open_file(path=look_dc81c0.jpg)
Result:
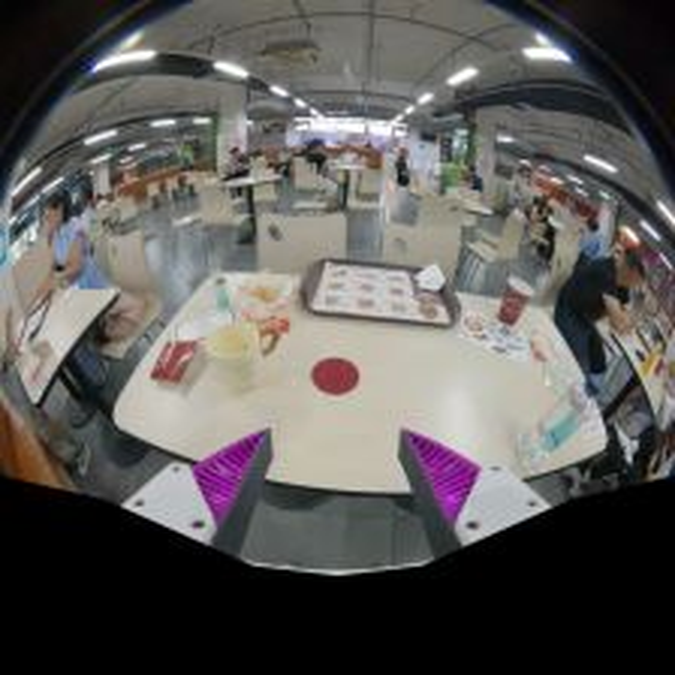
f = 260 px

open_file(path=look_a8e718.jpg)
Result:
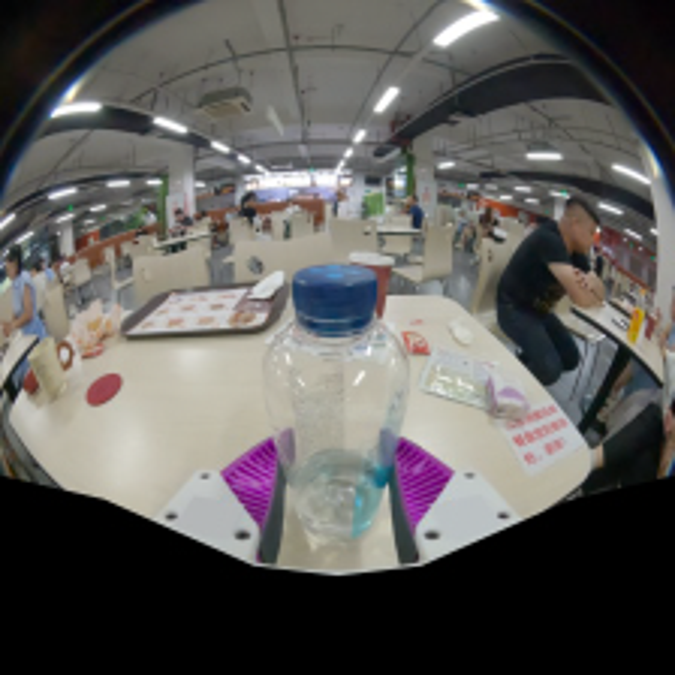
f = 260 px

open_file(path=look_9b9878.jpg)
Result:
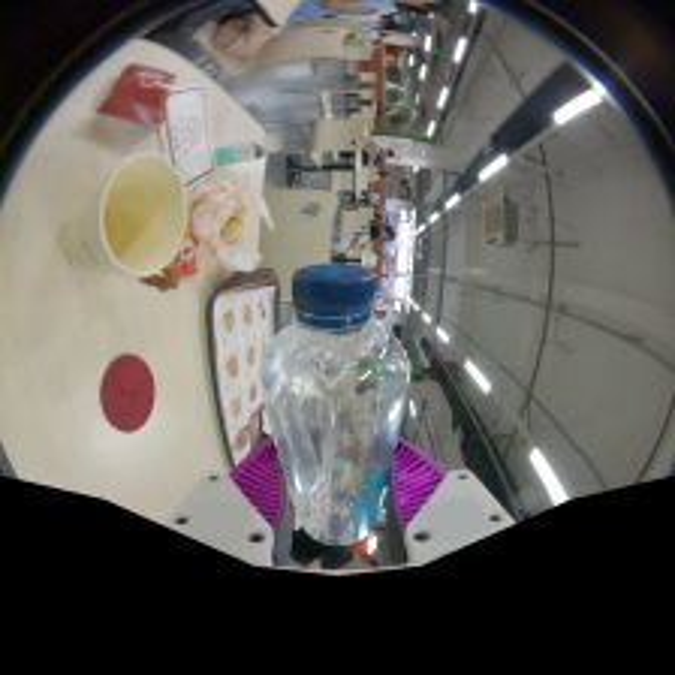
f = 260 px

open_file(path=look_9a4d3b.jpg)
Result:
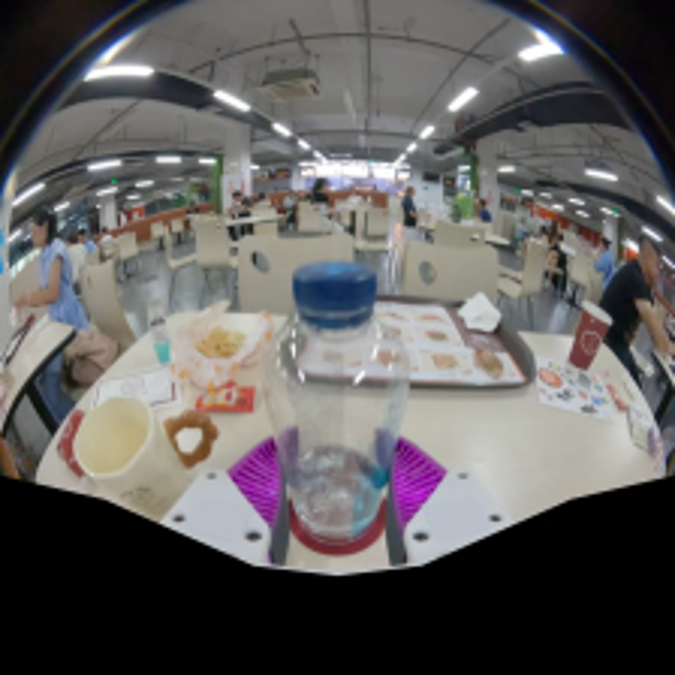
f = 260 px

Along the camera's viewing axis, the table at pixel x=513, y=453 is 0.235 meters out.
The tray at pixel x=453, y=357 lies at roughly 0.394 meters from the camera.
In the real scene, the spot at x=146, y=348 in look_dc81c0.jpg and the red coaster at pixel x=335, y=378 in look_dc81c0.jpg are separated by 1.704 meters, point to point.
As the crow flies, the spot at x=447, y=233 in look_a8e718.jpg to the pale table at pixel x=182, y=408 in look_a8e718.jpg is 1.999 meters.
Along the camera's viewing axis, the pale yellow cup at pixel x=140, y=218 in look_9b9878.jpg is 0.161 meters out.
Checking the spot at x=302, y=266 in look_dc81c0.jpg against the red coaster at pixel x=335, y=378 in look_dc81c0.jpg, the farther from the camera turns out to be the spot at x=302, y=266 in look_dc81c0.jpg.
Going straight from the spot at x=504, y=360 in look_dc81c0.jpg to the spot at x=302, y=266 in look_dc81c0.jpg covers 0.772 meters.
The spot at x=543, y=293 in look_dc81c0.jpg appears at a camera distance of 1.221 meters.
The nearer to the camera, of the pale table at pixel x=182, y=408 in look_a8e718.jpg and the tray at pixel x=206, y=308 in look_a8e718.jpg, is the pale table.
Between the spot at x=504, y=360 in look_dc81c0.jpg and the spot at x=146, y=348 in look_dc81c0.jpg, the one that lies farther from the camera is the spot at x=146, y=348 in look_dc81c0.jpg.
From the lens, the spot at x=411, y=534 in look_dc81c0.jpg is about 0.852 meters away.
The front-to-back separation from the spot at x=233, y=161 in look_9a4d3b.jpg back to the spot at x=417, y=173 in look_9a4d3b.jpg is 1.130 meters.
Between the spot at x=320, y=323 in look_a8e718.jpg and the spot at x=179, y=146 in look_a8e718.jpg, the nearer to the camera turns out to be the spot at x=320, y=323 in look_a8e718.jpg.
